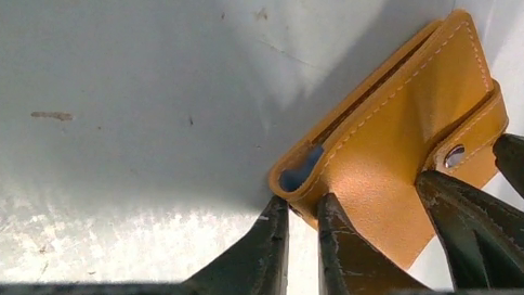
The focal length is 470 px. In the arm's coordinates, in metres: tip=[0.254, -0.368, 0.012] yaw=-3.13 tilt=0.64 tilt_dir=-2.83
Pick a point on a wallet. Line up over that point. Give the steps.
Wallet: pixel (420, 120)
Spot straight below the gripper: (292, 195)
Error right in the picture ≈ 0.044 m
Error up in the picture ≈ 0.017 m
Picture right, in the arm's axes = (cos(yaw), sin(yaw)) = (cos(-3.13), sin(-3.13)) = (-1.000, -0.012)
Picture up, in the arm's axes = (-sin(yaw), cos(yaw)) = (0.012, -1.000)
Move = error right × picture right + error up × picture up = 0.044 × (-1.000, -0.012) + 0.017 × (0.012, -1.000) = (-0.044, -0.018) m
Goal = tip + move = (0.254, -0.368) + (-0.044, -0.018) = (0.210, -0.386) m
Length of the move = √((-0.044)² + (-0.018)²) = 0.048 m
Lined up to begin with (within 0.02 m)? 0.048 ≥ 0.02, so no
